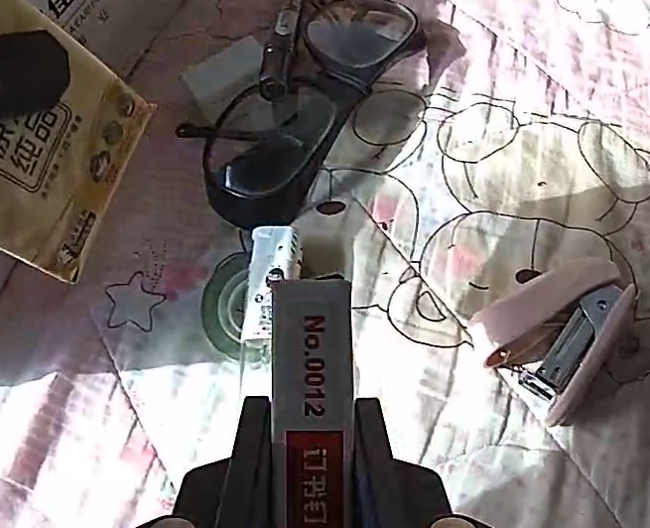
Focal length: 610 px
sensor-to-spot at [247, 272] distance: 0.245m
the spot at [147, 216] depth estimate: 0.266m
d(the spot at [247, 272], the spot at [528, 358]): 0.114m
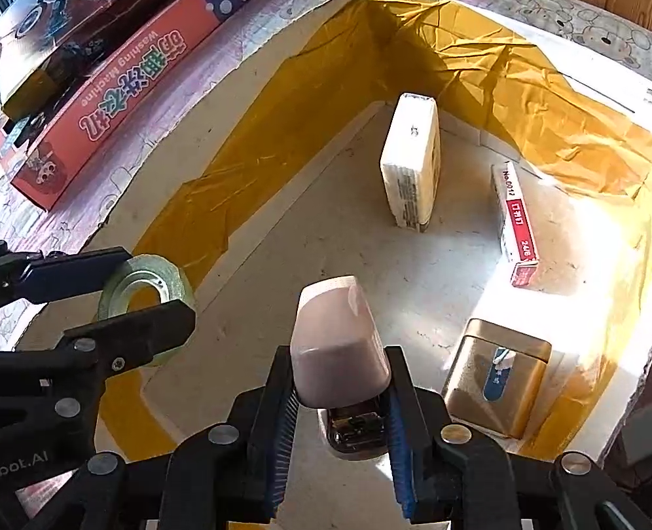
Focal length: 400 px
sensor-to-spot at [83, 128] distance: 0.371m
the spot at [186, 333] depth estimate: 0.145m
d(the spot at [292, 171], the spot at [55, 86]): 0.382m
